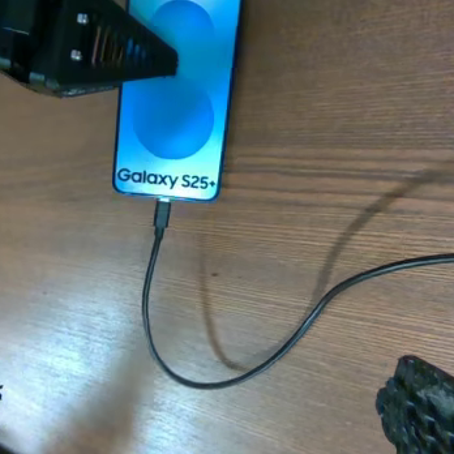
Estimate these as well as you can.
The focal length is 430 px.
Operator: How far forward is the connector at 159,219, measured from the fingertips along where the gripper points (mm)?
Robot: The approach depth from the fingertips to the connector at 159,219 is about 222 millimetres.
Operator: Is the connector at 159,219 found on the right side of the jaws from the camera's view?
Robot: No.
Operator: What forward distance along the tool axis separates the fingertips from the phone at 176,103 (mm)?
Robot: Projected onto the approach axis, the distance from the fingertips to the phone at 176,103 comes to 232 millimetres.
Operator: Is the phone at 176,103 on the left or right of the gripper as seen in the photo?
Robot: To reach the phone at 176,103, the hand has to go left.
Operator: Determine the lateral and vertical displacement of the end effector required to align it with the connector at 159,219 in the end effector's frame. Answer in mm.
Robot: To line the gripper up with the connector at 159,219 in its own frame, it should move 26 millimetres to the left and 65 millimetres down.
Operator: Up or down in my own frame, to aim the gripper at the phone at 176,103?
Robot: To aim directly at the phone at 176,103, the end effector must shift, in its own frame, up.
